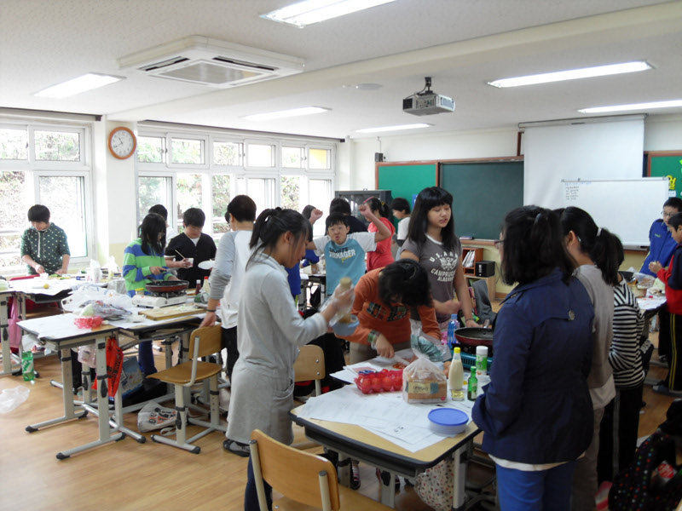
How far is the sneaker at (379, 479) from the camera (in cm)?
313.3
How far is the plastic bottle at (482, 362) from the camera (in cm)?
269.7
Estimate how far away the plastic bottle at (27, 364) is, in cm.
475.2
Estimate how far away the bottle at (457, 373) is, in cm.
236.8
